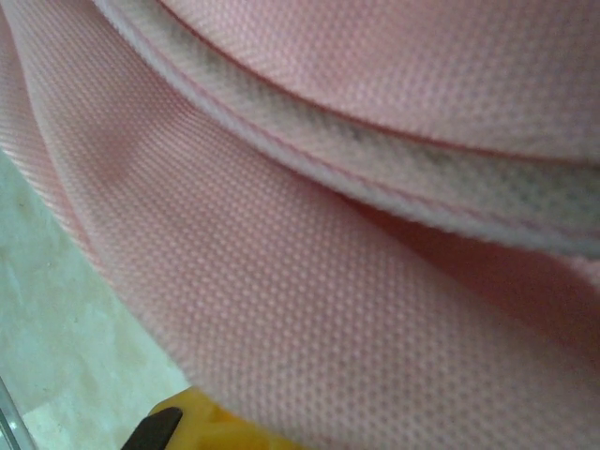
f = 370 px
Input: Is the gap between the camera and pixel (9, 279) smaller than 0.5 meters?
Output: Yes.
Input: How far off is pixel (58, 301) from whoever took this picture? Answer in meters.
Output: From the viewpoint of this photo, pixel (58, 301) is 0.199 meters away.
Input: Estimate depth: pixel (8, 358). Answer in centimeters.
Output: The camera is separated from pixel (8, 358) by 22.3 centimeters.
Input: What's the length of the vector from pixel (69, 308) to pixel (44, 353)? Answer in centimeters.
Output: The real-world distance between pixel (69, 308) and pixel (44, 353) is approximately 3.7 centimeters.
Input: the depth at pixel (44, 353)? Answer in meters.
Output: From the viewpoint of this photo, pixel (44, 353) is 0.205 meters away.
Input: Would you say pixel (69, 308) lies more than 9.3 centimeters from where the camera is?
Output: Yes.
